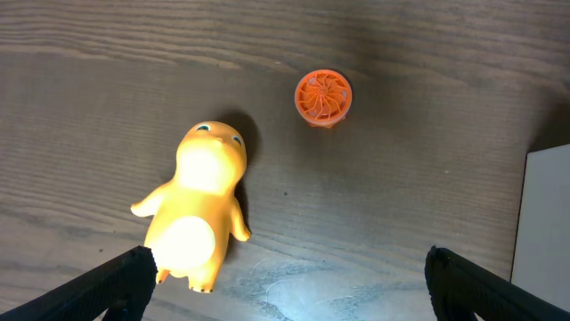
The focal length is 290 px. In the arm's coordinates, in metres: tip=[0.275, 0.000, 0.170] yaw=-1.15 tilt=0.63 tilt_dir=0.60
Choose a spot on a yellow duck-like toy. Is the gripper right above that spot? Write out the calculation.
Yellow duck-like toy: at (192, 205)
Spot straight below the gripper: (310, 228)
Offset right in the image ≈ -0.089 m
Offset up in the image ≈ 0.018 m
Image right, in the arm's axes = (cos(yaw), sin(yaw)) = (cos(-1.15), sin(-1.15)) = (0.408, -0.913)
Image up, in the arm's axes = (-sin(yaw), cos(yaw)) = (0.913, 0.408)
Move = offset right × image right + offset up × image up = -0.089 × (0.408, -0.913) + 0.018 × (0.913, 0.408) = (-0.020, 0.089) m
New position = tip + move = (0.275, 0.000) + (-0.020, 0.089) = (0.255, 0.089) m
Distance to move = √((-0.020)² + 0.089²) = 0.091 m
Lined up (within 0.02 m)? 0.091 ≥ 0.02, so no
